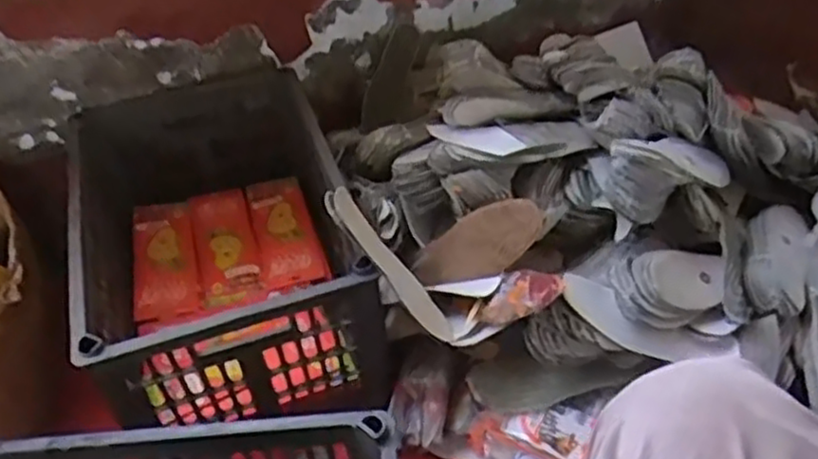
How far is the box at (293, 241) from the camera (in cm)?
117.2
